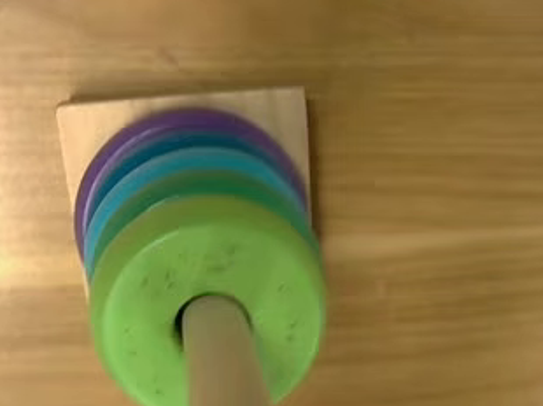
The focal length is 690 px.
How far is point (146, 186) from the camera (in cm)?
17.0
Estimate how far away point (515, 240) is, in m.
0.286
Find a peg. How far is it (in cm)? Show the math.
Pixel: (228, 375)
Edges: (188, 379), (262, 373)
Span in the image = sqrt((262 - 188)**2 + (379 - 373)**2) = 74 px
Physical span ~ 1.3 cm
Depth = focal length * physical span / span in the image = 690 * 1.3 / 74 = 12.1 cm
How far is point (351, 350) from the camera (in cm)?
29.3
